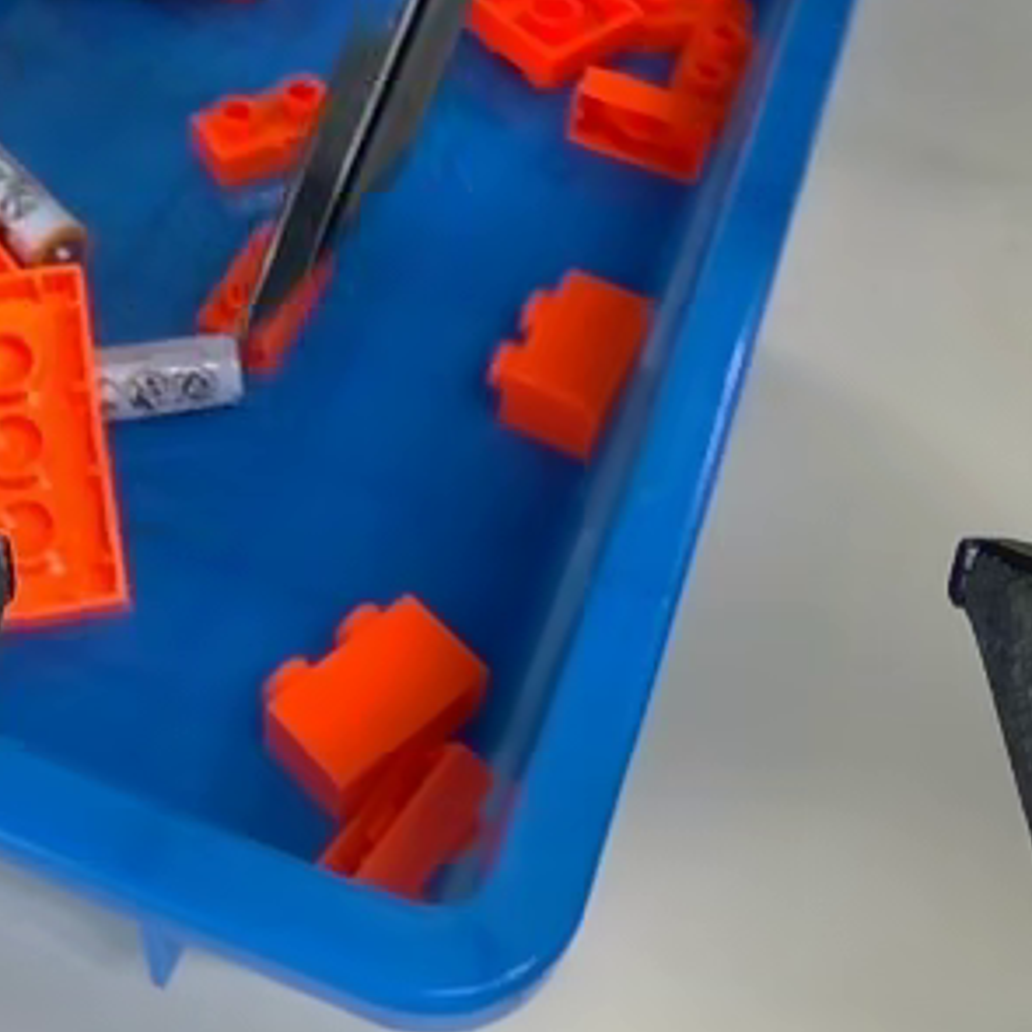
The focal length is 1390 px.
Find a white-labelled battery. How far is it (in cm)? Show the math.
Position in the image: (169, 376)
Opposite edges: (99, 386), (237, 368)
Span in pixels = sqrt((237 - 99)^2 + (386 - 368)^2) = 139 px
Real span: about 2.4 cm
Distance from the camera = focal length * real span / span in pixels = 1390 * 2.4 / 139 = 24.0 cm
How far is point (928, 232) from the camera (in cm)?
29.7
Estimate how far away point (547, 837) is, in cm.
15.1
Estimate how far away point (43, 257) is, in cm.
25.5
